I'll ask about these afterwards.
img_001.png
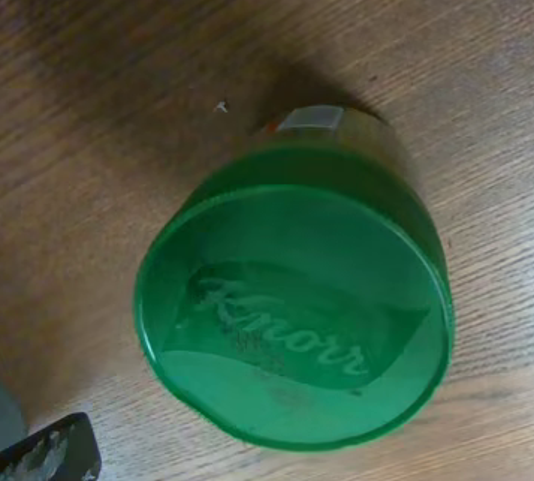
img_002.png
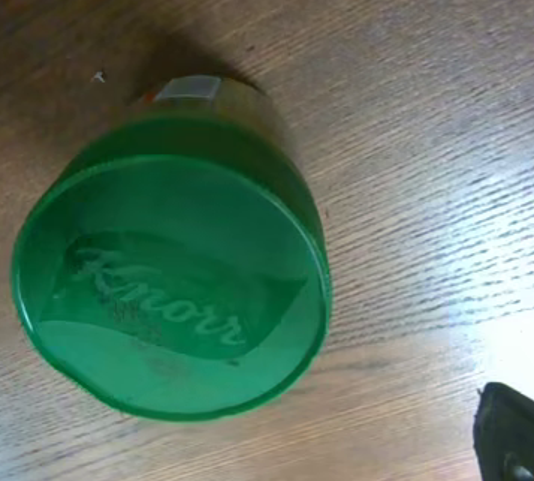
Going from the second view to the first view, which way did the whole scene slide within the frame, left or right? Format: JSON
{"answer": "right"}
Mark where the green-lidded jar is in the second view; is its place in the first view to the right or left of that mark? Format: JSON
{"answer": "right"}
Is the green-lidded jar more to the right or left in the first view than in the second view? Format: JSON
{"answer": "right"}
